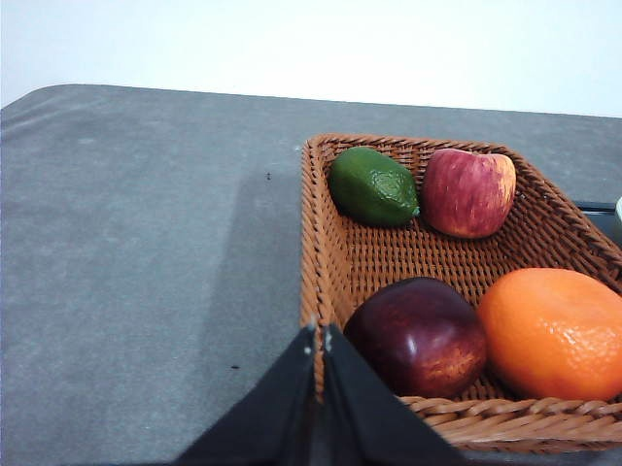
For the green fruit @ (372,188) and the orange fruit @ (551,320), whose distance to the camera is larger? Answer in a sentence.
The green fruit is further.
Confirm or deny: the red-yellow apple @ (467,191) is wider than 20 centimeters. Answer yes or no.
No
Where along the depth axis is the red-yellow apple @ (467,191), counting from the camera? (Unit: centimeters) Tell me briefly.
Around 32.9 centimeters.
